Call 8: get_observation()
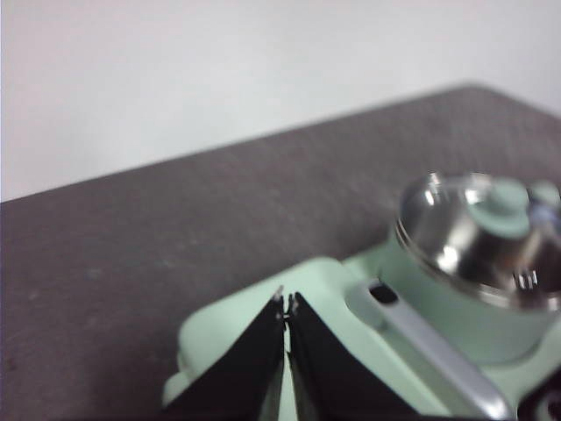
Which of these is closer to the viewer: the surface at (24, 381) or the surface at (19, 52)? the surface at (24, 381)
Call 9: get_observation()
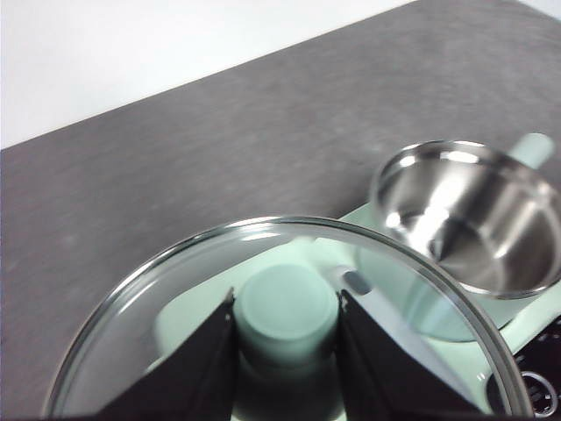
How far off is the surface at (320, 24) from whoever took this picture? 0.717 m
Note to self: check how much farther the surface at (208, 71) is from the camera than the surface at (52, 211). 0.169 m
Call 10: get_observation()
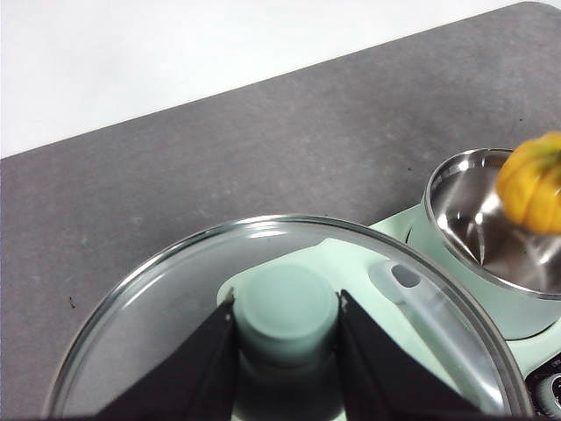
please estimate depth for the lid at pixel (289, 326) 0.103 m
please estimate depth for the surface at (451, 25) 0.804 m
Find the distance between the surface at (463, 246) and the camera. 0.411 m
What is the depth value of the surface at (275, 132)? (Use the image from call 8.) 0.754 m
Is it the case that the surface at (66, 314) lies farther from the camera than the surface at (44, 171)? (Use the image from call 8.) nope
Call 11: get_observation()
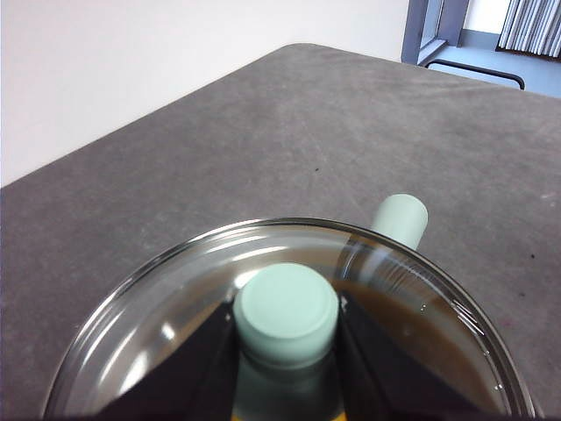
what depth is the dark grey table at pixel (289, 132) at 0.553 m
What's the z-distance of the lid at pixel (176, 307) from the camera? 0.162 m
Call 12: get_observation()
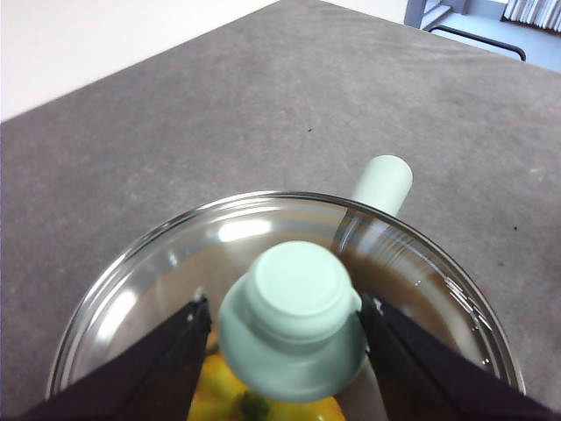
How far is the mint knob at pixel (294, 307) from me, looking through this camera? 0.106 m
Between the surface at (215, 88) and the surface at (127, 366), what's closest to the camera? the surface at (127, 366)
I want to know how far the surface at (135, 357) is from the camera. 0.086 m
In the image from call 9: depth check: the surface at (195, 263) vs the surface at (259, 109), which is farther the surface at (259, 109)
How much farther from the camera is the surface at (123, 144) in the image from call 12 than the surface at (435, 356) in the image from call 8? 0.182 m
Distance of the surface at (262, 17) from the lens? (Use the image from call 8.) 0.617 m
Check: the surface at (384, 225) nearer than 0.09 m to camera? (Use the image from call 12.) nope
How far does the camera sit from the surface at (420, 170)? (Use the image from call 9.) 0.363 m
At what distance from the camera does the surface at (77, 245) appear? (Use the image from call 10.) 0.478 m
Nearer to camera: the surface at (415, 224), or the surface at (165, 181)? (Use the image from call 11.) the surface at (415, 224)
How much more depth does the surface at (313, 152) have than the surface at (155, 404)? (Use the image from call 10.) 0.509 m
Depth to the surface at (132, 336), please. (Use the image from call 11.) 0.153 m
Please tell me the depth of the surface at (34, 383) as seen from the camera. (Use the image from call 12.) 0.268 m
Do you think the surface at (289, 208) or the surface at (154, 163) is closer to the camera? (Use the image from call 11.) the surface at (289, 208)
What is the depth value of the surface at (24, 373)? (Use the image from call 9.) 0.367 m
